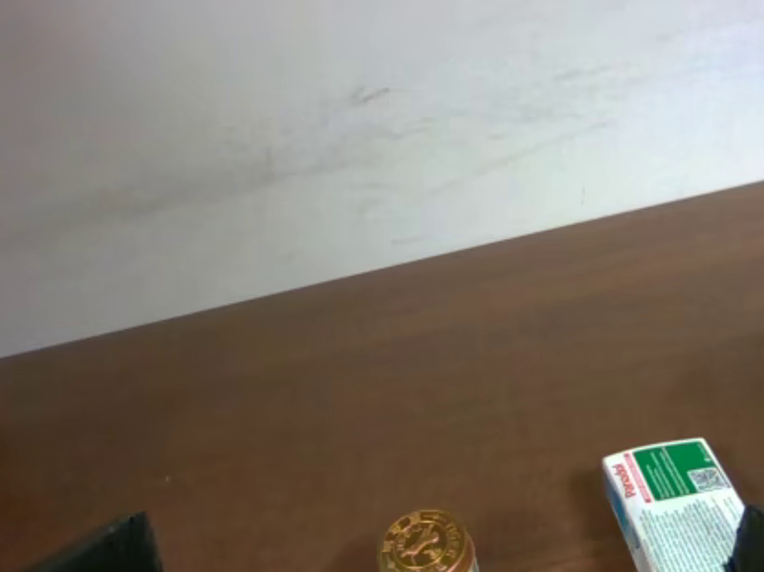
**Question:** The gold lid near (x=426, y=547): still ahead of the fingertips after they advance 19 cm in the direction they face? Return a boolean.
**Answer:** false

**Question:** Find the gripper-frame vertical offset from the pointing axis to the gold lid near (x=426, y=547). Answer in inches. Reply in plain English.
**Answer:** The up/down move of the end effector in its own frame that lines it up with the gold lid near (x=426, y=547) is 4.4 in down.

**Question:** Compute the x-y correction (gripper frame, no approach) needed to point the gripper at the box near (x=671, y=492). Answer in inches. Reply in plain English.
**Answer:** The sideways and vertical offset from the gripper's axis to the box near (x=671, y=492) is 3.9 in to the right and 4.4 in down.

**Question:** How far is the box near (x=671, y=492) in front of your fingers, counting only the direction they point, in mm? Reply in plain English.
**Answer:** The forward offset of the box near (x=671, y=492) from the gripper's fingertips along the gripper's pointing direction is 137 mm.

